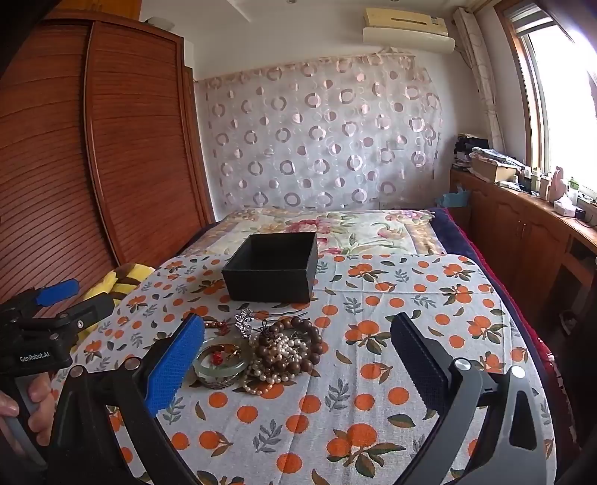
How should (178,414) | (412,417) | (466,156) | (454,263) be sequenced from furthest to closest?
1. (466,156)
2. (454,263)
3. (178,414)
4. (412,417)

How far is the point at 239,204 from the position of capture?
2.350 m

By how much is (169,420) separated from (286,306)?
0.222 m

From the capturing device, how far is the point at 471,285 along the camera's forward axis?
0.951 ft

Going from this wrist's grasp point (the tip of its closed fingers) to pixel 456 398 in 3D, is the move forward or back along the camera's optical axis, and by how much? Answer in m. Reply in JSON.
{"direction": "back", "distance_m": 0.085}

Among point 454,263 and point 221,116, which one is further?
point 221,116

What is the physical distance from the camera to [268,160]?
209.8 cm

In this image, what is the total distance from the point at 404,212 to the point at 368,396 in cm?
136.3

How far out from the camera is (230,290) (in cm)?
33.6

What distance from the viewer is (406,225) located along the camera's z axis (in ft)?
3.887

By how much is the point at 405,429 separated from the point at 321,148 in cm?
213.3

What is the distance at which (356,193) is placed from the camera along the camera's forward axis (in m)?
2.098

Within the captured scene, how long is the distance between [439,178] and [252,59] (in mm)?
2168

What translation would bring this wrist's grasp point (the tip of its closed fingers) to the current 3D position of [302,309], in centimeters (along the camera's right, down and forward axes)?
(0.6, 4.4, 18.6)

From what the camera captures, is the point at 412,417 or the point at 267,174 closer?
the point at 412,417

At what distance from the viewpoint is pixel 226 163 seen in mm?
2173

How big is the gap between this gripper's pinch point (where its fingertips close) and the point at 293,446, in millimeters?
134

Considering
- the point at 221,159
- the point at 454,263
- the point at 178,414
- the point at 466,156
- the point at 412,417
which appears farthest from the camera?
the point at 221,159

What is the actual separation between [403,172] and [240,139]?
1.602 meters

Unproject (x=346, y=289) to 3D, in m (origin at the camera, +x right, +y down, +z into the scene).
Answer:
(0.074, 0.057, 0.341)

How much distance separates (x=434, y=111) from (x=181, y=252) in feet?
7.624

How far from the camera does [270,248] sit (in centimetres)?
42.4

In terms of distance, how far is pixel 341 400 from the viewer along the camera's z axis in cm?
18.5

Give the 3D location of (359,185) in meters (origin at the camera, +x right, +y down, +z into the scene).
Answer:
(0.587, -0.628, 2.054)

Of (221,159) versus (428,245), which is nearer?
(428,245)

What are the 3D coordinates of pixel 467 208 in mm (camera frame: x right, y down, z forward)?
(1381, -353, 1470)

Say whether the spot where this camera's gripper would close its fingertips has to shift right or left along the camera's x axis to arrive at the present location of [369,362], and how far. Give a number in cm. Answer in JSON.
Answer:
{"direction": "right", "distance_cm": 7.7}
